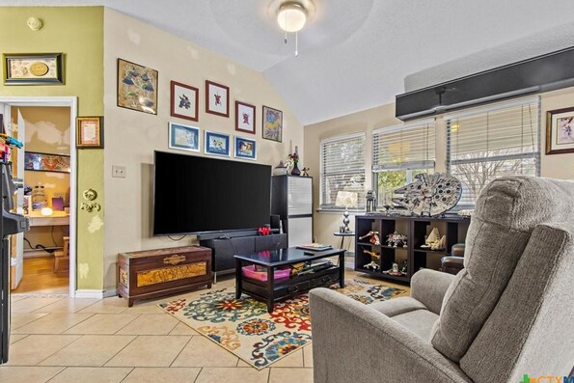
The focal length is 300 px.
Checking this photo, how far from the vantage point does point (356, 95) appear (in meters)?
4.43

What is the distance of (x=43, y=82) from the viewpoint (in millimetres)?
3204

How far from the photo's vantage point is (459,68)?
11.4 ft

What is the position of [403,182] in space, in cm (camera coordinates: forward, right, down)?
(418, 164, -12)

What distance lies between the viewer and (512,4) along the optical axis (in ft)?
8.87

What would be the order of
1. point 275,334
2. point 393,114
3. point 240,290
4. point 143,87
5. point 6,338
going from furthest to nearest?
point 393,114
point 143,87
point 240,290
point 275,334
point 6,338

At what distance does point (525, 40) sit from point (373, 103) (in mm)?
1821

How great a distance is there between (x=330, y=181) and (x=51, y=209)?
180 inches

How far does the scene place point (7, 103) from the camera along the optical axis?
3225 mm

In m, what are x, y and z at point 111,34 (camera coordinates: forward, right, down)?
(3.28, -1.87, -1.68)

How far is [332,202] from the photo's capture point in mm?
5095

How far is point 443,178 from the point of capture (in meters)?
3.55

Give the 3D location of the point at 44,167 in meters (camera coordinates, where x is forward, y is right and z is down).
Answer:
(5.28, -4.15, -0.41)

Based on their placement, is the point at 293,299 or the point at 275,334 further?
the point at 293,299

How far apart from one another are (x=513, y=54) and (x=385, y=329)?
346 centimetres

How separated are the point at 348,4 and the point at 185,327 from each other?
9.46ft

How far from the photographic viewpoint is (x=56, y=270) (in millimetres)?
4205

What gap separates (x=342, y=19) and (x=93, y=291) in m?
3.58

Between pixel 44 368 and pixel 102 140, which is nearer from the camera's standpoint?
pixel 44 368

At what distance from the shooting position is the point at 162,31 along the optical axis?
12.0 feet

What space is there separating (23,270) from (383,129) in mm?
5471

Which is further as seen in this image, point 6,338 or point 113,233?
point 113,233

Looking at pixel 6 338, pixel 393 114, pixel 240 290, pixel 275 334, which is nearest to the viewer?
pixel 6 338
